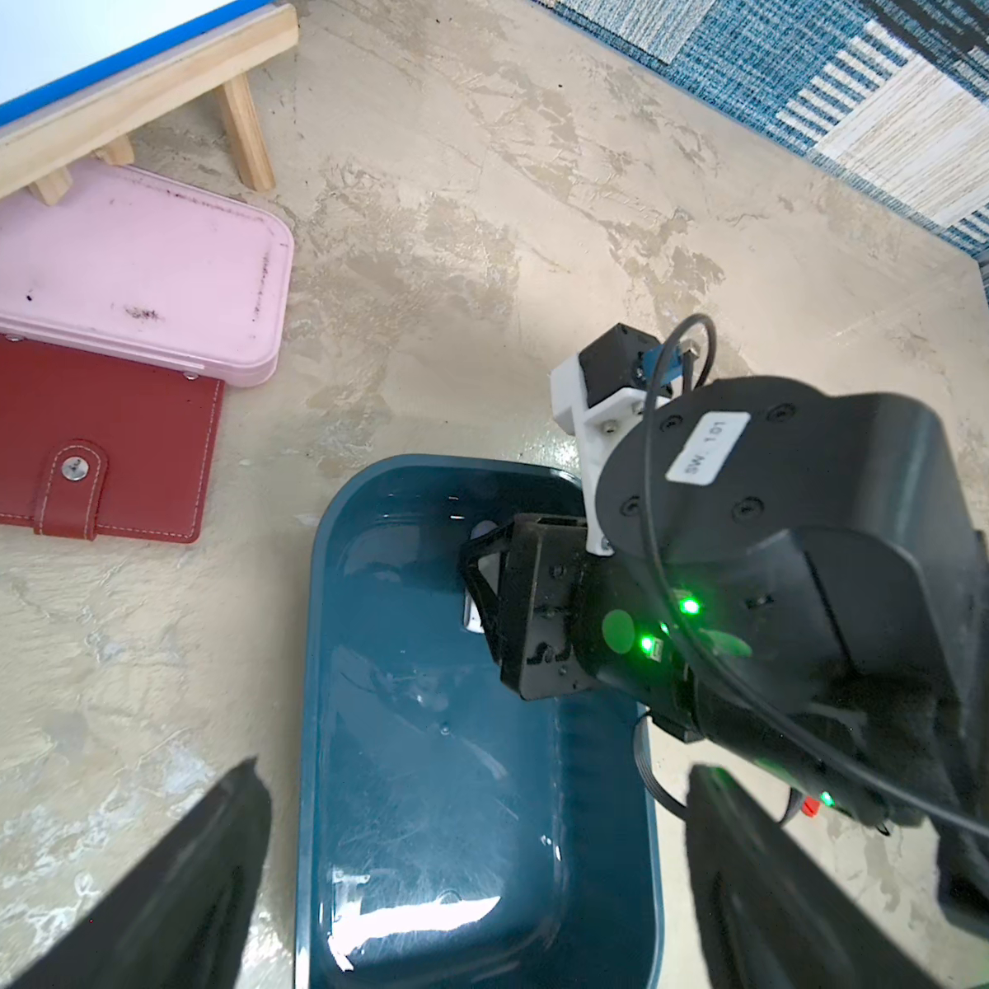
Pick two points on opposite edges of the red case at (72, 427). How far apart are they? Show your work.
Real size ≈ 7.9 cm
Opposite edges: (54, 534), (85, 352)
Size in pixels = sqrt((85 - 54)^2 + (534 - 352)^2) = 185 px
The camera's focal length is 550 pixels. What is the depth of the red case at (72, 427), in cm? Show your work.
Distance = focal length * real size / size in pixels = 550 * 7.9 / 185 = 23.5 cm
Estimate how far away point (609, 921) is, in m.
0.272
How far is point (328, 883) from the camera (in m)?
0.254
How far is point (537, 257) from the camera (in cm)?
40.5
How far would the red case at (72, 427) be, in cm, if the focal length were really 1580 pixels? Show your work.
Distance = focal length * real size / size in pixels = 1580 * 7.9 / 185 = 67.5 cm
